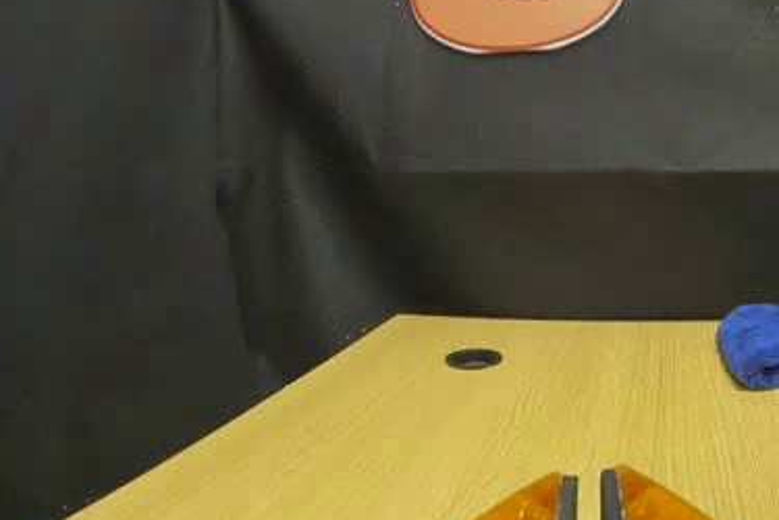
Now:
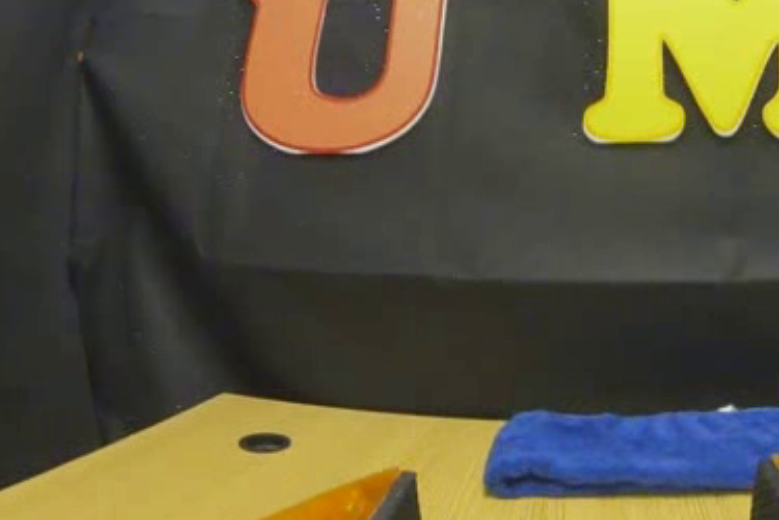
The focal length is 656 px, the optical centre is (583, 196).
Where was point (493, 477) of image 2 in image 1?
[744, 370]
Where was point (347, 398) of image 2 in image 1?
[538, 308]
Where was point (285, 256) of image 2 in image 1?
[472, 162]
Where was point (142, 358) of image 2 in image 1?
[297, 287]
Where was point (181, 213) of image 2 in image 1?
[347, 124]
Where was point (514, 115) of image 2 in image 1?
[708, 10]
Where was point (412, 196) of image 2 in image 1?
[613, 93]
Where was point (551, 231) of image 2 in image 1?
[760, 125]
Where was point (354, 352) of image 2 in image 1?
[550, 258]
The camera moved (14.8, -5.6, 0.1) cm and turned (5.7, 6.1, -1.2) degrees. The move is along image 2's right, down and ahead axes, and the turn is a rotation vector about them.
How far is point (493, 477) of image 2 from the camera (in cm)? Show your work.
Same point in image 1: (744, 370)
Lens distortion: too large to triangulate
Depth ≈ 48.2 cm
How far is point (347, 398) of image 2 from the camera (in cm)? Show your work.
Same point in image 1: (538, 308)
Lens distortion: too large to triangulate
Depth ≈ 70.5 cm
